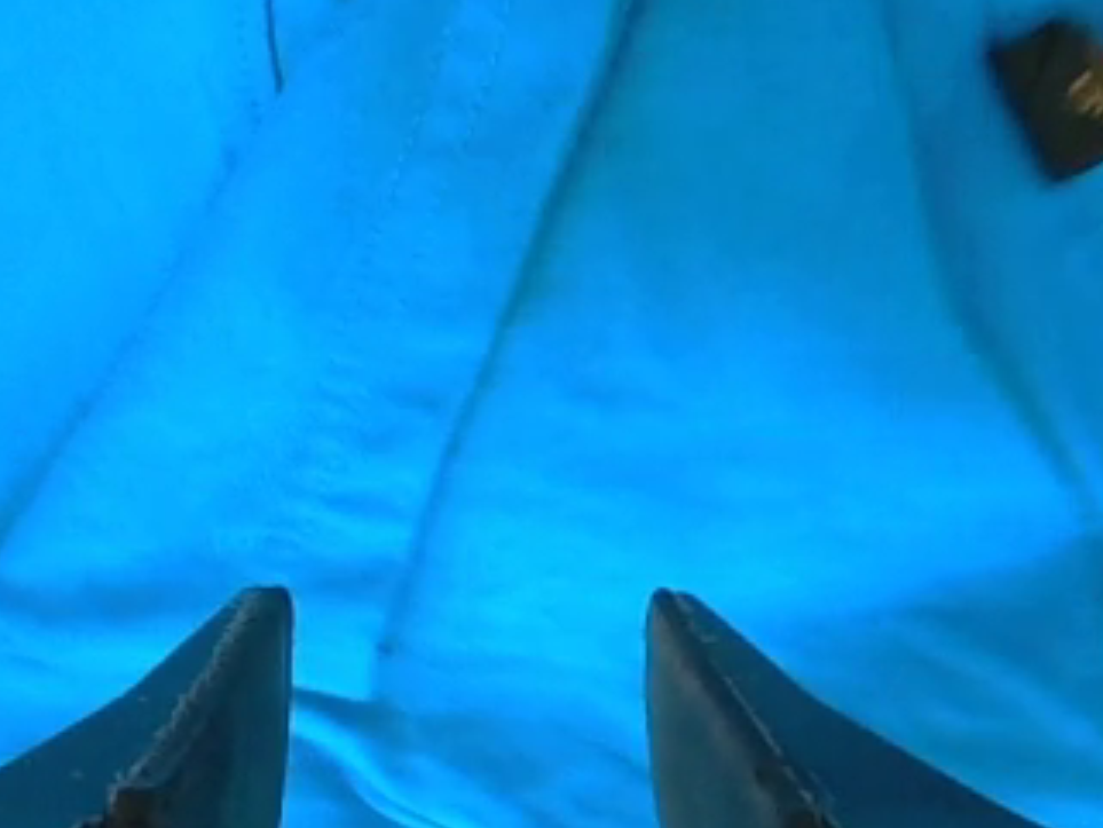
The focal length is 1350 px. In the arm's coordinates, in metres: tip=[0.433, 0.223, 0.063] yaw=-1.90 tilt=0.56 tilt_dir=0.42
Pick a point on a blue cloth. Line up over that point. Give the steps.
Blue cloth: at (60, 128)
Going straight down, the gripper lands at: (595, 455)
Gap right in the image ≈ -0.083 m
Gap up in the image ≈ 0.038 m
Image right, in the arm's axes = (cos(yaw), sin(yaw)) = (cos(-1.90), sin(-1.90)) = (-0.323, -0.946)
Image up, in the arm's axes = (-sin(yaw), cos(yaw)) = (0.946, -0.323)
Move = gap right · image right + gap up · image up = -0.083 · (-0.323, -0.946) + 0.038 · (0.946, -0.323) = (0.063, 0.066) m
Goal = tip + move = (0.433, 0.223) + (0.063, 0.066) = (0.496, 0.289) m
Length of the move = √(0.063² + 0.066²) = 0.091 m
Lined up before the move (within 0.02 m)? 0.091 ≥ 0.02, so no
